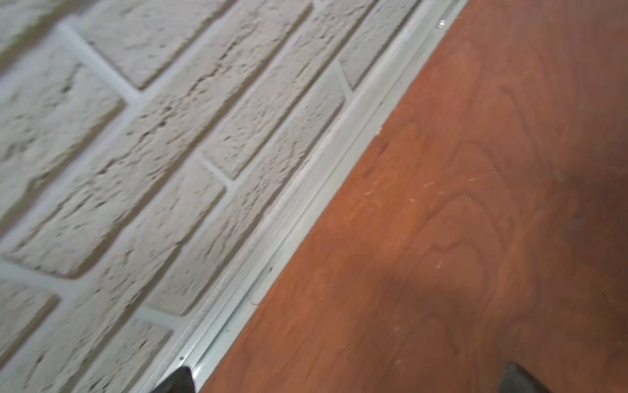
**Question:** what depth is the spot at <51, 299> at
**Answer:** Approximately 0.201 metres

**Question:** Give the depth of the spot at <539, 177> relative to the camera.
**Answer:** Approximately 0.170 metres

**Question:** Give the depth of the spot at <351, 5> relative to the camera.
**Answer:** Approximately 0.267 metres

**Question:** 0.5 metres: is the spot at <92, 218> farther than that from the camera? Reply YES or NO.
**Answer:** NO

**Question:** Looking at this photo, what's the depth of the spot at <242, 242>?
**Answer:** Approximately 0.276 metres

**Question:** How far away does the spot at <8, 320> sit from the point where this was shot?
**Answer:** Approximately 0.193 metres

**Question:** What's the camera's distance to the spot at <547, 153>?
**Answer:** Approximately 0.176 metres

